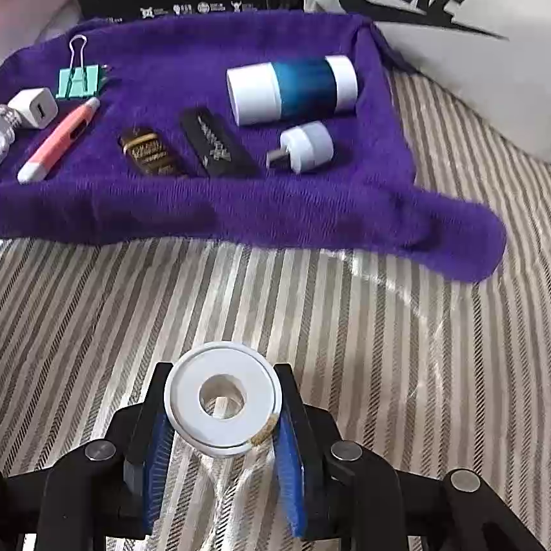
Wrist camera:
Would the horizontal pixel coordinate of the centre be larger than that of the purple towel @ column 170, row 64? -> Yes.
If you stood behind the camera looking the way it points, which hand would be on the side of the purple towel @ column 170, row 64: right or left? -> Left.
